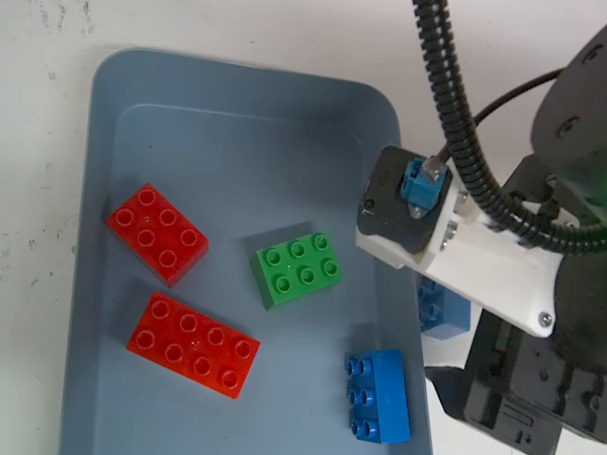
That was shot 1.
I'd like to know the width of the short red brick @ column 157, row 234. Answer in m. Roughly 0.03 m
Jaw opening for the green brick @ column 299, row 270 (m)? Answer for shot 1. Roughly 0.03 m
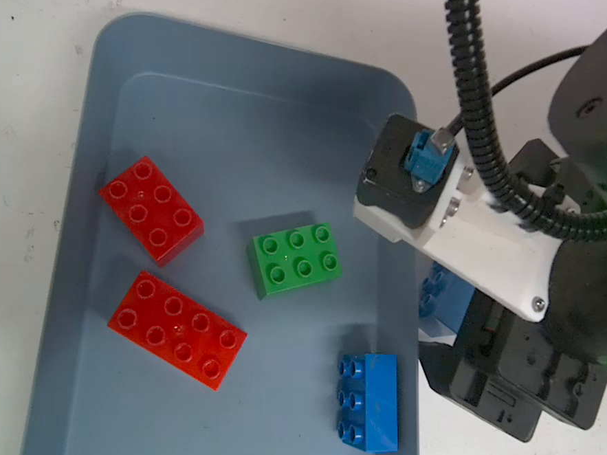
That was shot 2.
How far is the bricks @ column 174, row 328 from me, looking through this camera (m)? Roughly 0.24 m
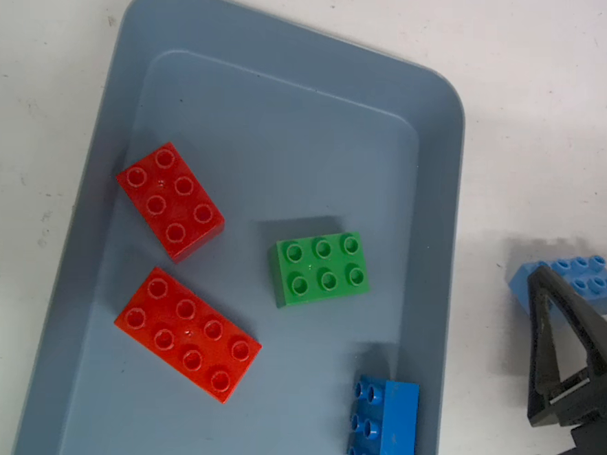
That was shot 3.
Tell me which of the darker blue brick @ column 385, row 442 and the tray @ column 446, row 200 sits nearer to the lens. The darker blue brick
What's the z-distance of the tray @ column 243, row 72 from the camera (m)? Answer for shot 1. Roughly 0.29 m
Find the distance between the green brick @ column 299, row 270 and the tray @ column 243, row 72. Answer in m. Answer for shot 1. Roughly 0.12 m
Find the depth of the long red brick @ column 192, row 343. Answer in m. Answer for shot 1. Roughly 0.25 m
